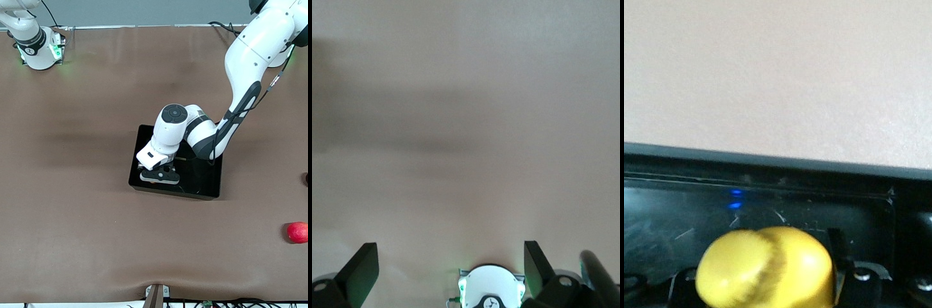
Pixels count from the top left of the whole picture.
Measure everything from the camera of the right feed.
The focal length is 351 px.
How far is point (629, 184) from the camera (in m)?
0.194
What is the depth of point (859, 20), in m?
0.234
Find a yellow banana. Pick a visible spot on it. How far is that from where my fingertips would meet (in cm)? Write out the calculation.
Where the fingertips would meet: at (787, 262), depth ≈ 16.4 cm
Yellow banana: at (766, 275), depth ≈ 10.4 cm
Forward = object depth − fingertip depth = 10.4 − 16.4 = -6.0 cm
Right of the fingertips ≈ -0.2 cm
Down from the fingertips ≈ -1.9 cm
Distance = √(forward² + right² + down²) = √((-6.0)² + (-0.2)² + (-1.9)²) = 6.3 cm
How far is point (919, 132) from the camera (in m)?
0.229
